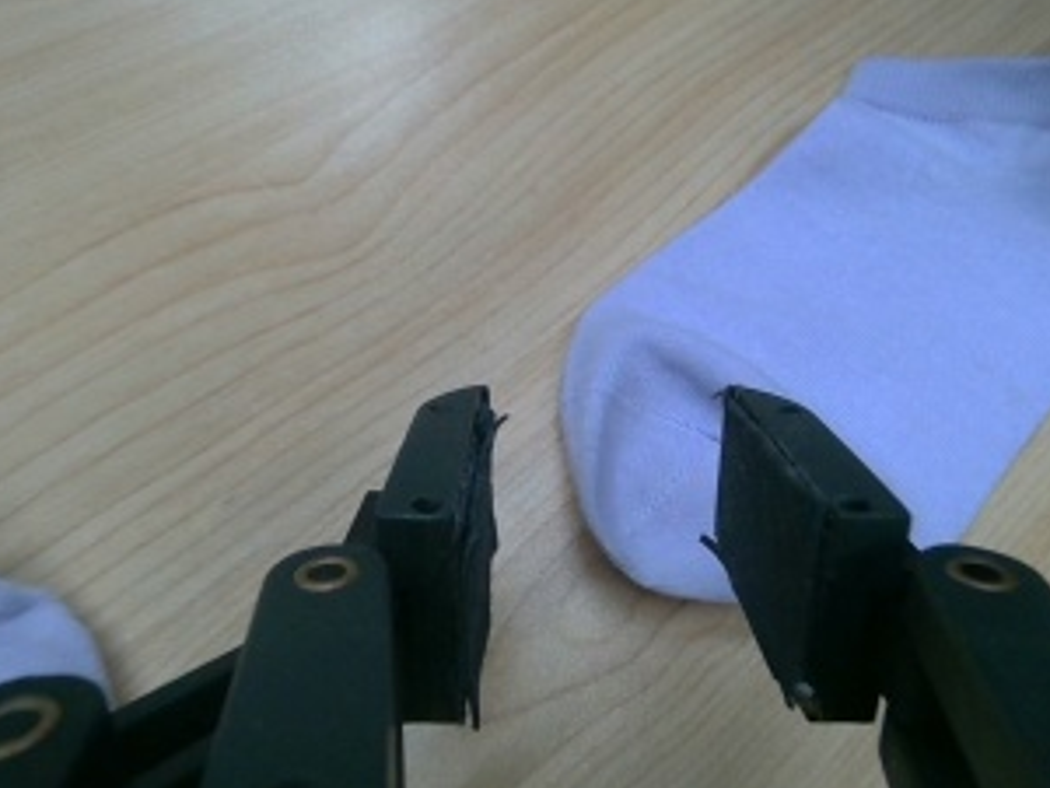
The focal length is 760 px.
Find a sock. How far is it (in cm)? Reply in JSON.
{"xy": [908, 285], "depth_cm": 16.7}
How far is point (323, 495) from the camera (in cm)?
14.2
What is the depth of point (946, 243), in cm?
17.4
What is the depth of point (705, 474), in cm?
14.2
